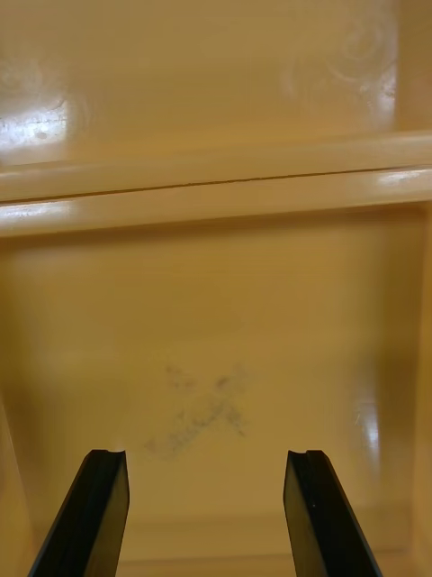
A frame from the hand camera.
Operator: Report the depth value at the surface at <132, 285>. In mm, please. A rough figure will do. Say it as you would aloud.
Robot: Two hundred thirty-six millimetres.
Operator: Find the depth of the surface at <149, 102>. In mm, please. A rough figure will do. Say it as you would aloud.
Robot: Two hundred eleven millimetres.
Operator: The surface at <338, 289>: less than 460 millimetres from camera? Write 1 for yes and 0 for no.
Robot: 1
